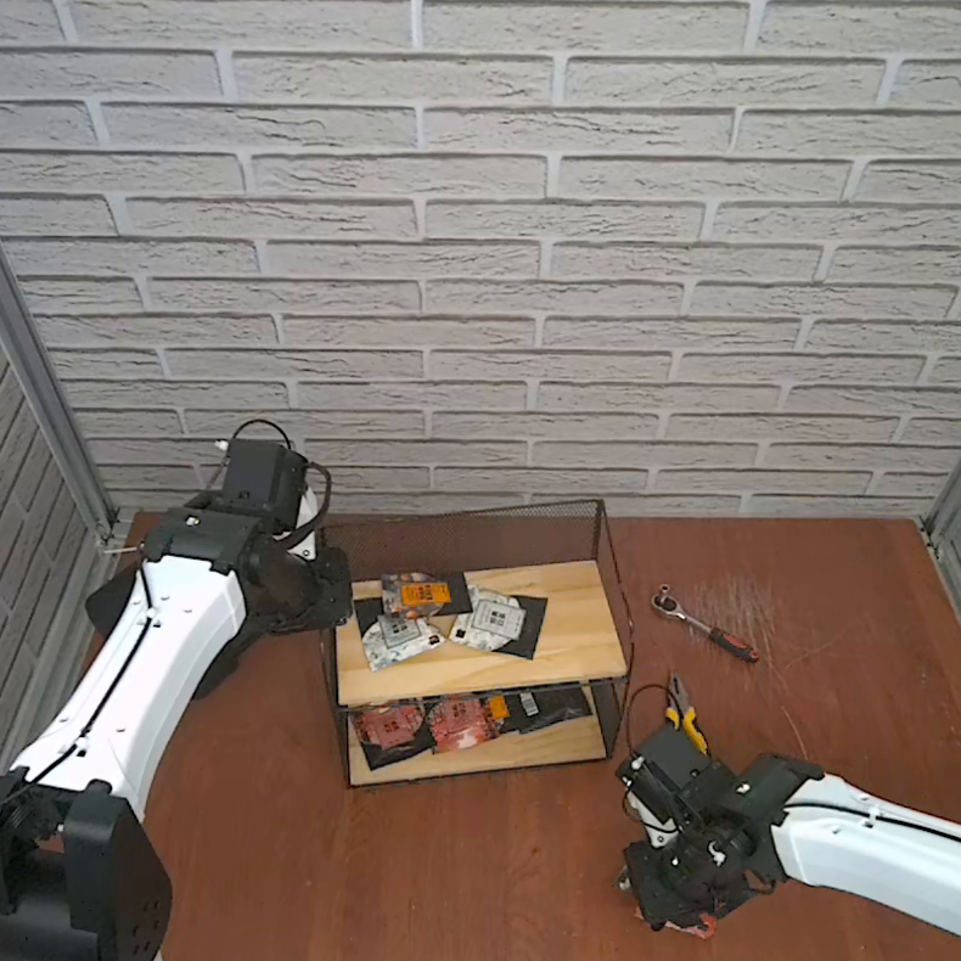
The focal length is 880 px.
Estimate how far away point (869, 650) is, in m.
1.10
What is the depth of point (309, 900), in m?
0.90
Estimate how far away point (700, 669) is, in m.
1.08
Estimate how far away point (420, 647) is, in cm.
87.4
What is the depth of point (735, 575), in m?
1.17
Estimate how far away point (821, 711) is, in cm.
104.2
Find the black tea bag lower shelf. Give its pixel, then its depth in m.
(528, 708), 1.009 m
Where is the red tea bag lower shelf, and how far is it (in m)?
(381, 725), 0.994 m
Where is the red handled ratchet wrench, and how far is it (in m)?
(666, 599), 1.120 m
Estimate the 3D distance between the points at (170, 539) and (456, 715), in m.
0.47
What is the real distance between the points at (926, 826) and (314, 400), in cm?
85.4
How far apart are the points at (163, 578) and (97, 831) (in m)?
0.18
